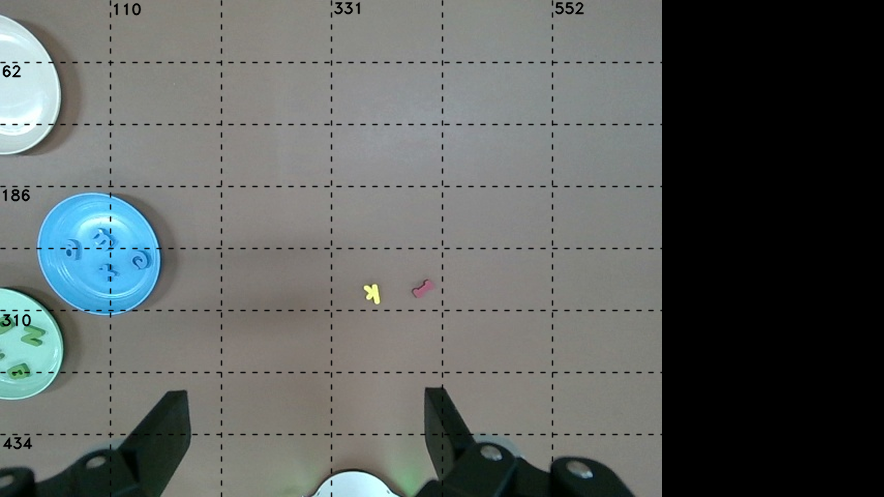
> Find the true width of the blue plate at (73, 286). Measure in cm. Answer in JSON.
{"result_cm": 20.1}
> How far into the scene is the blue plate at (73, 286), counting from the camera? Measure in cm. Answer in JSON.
{"result_cm": 65.4}
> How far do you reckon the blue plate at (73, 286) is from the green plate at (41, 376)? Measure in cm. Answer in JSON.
{"result_cm": 17.9}
